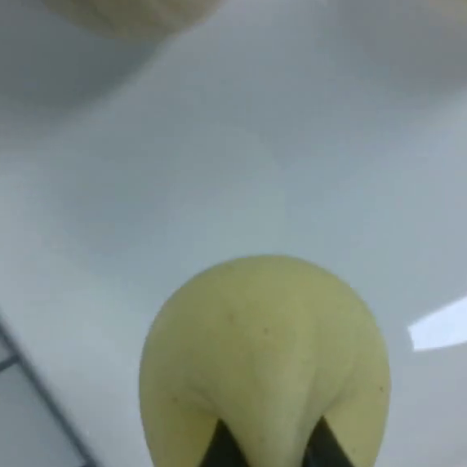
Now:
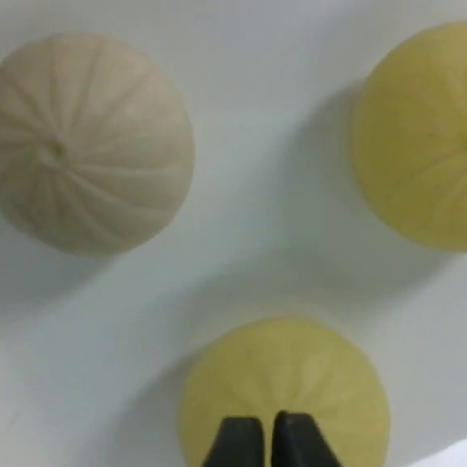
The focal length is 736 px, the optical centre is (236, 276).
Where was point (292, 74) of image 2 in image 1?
out of view
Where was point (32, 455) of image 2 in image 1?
[65, 286]
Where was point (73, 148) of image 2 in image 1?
out of view
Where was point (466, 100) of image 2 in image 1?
out of view
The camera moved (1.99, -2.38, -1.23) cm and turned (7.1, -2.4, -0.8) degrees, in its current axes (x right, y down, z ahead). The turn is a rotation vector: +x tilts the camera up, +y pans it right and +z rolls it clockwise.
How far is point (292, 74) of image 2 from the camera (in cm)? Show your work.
Same point in image 1: out of view, so can't triangulate
Depth by eye ≈ 19.6 cm
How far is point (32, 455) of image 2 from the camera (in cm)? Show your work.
Same point in image 1: (65, 286)
Lens distortion: small
Corrected for the turn = (65, 286) rotated by (-7.1, 2.4, 0.8) degrees = (95, 375)
Parallax in y = 375 − 455 = -80 px
Pixels from centre = 375 − 276 = 99 px
Depth = (focal length × move down − pixels from centre × move ahead) ÷ parallax = (736 × (-2.38) − 99 × (-1.23)) ÷ (-80) = (-1751.68 − (-121.77)) ÷ (-80) = -1629.91 ÷ (-80) = 20.4 cm
